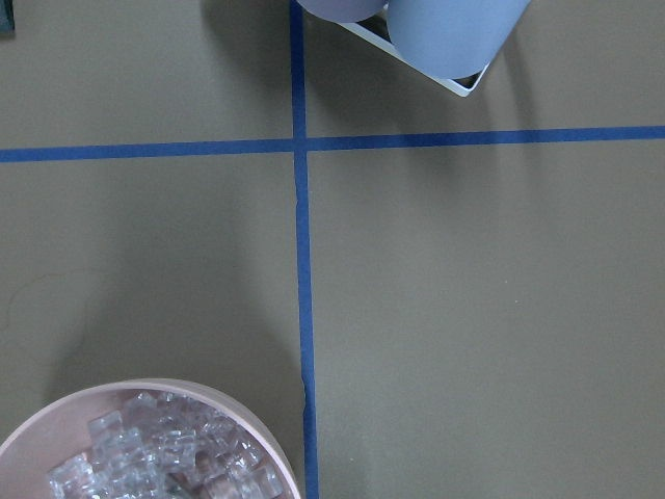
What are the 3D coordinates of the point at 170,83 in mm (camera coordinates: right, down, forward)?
(-125, -126, 369)

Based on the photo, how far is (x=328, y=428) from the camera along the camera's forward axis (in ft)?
1.222

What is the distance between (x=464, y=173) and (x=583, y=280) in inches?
4.91

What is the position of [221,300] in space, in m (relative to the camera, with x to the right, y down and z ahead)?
(-0.086, 0.041, 0.371)

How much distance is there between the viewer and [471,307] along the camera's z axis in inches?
14.71

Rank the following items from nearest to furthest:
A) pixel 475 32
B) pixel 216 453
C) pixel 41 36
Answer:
1. pixel 475 32
2. pixel 216 453
3. pixel 41 36

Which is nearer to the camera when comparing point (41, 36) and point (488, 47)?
point (488, 47)

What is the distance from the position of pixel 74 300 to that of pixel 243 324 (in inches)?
5.17

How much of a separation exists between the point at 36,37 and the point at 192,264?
21.2 cm

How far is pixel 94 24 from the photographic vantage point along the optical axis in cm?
36.8

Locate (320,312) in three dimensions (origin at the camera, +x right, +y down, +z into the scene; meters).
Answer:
(-0.010, 0.050, 0.372)

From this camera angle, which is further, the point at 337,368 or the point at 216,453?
the point at 337,368

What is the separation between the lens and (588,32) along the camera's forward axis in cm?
37.3

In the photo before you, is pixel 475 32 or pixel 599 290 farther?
pixel 599 290

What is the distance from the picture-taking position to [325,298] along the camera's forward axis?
372 millimetres

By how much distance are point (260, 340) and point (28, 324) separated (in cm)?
17.9

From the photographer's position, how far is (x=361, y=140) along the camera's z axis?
14.64 inches

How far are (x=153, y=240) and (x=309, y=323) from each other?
0.446 ft

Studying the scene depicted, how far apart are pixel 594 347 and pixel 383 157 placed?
0.222 meters

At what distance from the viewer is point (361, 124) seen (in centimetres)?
37.2

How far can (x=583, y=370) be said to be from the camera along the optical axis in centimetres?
37.5

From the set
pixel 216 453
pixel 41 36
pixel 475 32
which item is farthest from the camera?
pixel 41 36

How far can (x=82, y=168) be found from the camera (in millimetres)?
369
